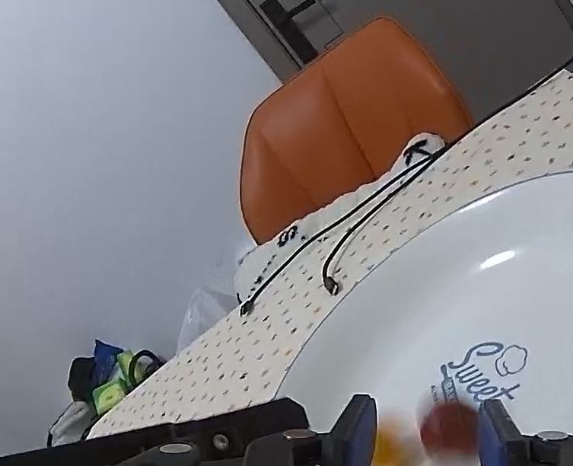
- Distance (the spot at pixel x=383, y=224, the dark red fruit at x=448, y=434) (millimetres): 302
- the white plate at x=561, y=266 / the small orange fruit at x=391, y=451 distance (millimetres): 115
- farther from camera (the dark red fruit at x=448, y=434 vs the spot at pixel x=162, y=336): spot at pixel x=162, y=336
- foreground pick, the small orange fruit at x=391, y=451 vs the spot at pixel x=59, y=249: small orange fruit at x=391, y=451
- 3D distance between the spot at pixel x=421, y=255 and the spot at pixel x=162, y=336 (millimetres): 1889
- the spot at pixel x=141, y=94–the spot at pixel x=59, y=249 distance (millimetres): 653
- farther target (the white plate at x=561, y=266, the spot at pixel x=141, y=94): spot at pixel x=141, y=94
